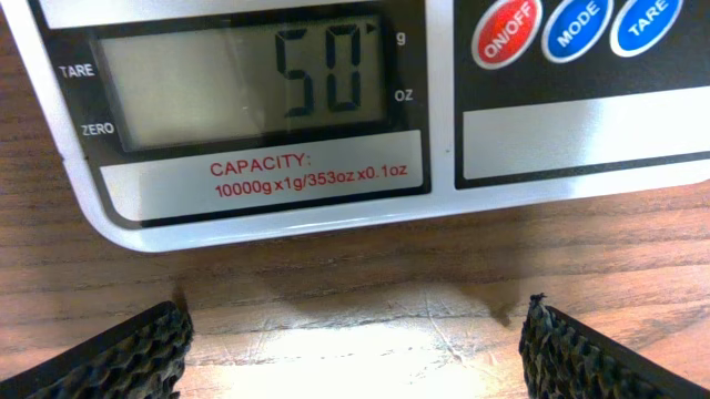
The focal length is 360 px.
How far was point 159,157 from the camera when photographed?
0.234ft

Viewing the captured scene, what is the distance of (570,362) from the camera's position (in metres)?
0.080

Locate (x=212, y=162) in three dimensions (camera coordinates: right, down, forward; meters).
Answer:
(-0.029, -0.008, 0.073)

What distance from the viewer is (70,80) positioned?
6.5cm

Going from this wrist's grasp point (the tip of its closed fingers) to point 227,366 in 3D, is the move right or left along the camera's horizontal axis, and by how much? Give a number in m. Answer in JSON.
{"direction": "left", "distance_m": 0.036}

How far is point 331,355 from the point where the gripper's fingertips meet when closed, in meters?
0.016

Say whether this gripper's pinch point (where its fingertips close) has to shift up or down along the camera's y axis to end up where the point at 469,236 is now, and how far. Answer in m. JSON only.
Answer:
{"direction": "up", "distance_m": 0.023}

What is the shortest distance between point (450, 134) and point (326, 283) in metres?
0.052

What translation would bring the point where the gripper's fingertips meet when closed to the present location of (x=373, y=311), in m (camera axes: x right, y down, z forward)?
(0.005, -0.002, 0.008)

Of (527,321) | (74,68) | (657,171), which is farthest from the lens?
(527,321)

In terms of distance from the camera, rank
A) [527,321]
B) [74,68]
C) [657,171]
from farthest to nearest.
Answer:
[527,321]
[657,171]
[74,68]

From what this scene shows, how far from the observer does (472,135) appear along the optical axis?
0.077 m

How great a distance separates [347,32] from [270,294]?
0.227 feet

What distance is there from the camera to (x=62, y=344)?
0.096 meters

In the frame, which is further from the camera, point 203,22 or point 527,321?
point 527,321

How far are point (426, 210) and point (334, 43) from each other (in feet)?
0.131

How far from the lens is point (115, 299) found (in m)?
0.095

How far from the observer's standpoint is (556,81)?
7.5cm

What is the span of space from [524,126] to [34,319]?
0.131 meters

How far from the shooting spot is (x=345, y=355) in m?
0.105

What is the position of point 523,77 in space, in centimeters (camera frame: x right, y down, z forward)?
(3.4, -2.5, 7.4)

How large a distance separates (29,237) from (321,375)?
8.5 centimetres

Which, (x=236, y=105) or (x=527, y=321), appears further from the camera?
(x=527, y=321)

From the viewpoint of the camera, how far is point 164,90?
6.7cm

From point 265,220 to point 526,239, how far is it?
0.239 ft

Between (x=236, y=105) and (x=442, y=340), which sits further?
(x=442, y=340)

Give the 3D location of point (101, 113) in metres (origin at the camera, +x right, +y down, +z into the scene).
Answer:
(-0.048, -0.016, 0.067)
